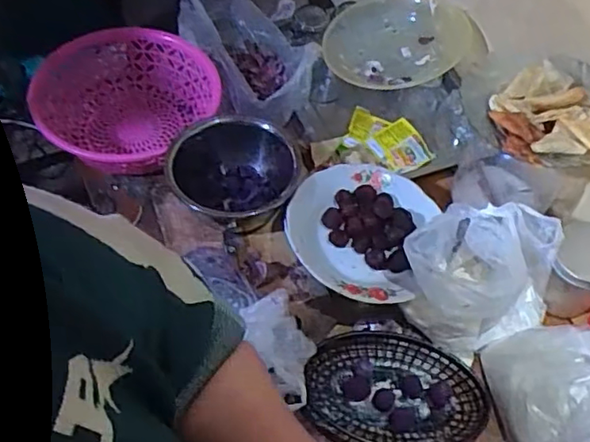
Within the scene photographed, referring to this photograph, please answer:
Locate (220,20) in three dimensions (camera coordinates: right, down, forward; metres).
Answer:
(-0.125, -0.334, 1.004)

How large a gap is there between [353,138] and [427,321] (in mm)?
332

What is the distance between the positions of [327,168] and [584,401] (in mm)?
413

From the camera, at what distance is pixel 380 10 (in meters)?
0.98

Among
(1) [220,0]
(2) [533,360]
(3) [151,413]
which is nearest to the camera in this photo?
(3) [151,413]

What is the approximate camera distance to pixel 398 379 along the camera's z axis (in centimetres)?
74.2

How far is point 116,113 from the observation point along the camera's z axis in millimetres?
985

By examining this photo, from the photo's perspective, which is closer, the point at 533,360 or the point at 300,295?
the point at 533,360

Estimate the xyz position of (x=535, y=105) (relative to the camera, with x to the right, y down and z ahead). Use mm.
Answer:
(281, -135, 703)

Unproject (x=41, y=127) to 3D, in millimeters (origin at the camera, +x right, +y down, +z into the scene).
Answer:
(-350, -129, 830)

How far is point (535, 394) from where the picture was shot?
656 millimetres

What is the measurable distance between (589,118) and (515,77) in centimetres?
9.7

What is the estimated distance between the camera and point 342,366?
0.75m

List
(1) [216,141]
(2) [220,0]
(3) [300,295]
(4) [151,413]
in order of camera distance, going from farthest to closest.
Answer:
(2) [220,0] > (1) [216,141] > (3) [300,295] > (4) [151,413]

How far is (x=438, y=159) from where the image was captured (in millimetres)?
947

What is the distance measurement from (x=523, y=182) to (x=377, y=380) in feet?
1.19

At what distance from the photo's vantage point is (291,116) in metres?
0.90

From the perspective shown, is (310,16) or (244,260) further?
(310,16)

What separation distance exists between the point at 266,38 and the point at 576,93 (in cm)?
49.4

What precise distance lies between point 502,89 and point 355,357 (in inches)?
14.70

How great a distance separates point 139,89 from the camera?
3.294 feet

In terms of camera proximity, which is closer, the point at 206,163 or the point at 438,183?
the point at 206,163

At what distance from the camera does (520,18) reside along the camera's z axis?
0.87 meters
